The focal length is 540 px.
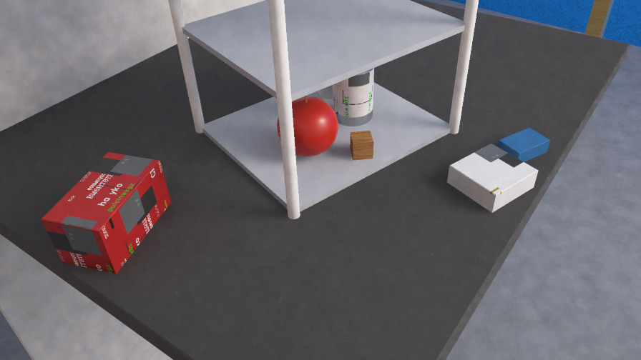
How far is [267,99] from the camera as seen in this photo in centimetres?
85.2

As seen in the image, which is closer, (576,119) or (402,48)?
(402,48)

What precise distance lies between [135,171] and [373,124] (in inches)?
13.41

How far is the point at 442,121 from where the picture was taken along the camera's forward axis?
2.582 feet

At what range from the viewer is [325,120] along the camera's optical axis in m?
0.687

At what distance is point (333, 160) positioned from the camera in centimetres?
72.3

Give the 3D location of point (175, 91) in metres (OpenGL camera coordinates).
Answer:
(-0.240, 0.148, -0.899)

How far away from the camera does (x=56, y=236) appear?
1.886ft

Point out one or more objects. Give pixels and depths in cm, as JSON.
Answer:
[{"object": "cube", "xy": [361, 145], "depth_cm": 70.7}, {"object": "box", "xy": [491, 177], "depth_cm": 65.2}, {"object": "block", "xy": [524, 144], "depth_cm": 71.5}]

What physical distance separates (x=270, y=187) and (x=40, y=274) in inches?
21.52

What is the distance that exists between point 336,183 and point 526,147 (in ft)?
0.837

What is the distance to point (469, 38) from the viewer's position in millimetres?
685

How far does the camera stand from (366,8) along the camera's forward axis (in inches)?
28.66

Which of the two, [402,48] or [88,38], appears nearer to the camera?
[402,48]

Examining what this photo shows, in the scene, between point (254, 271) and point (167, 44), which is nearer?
point (254, 271)

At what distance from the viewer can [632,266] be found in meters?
1.588

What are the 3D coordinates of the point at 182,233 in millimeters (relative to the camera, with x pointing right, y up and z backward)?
(-161, -63, -634)

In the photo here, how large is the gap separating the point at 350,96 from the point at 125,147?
1.078ft
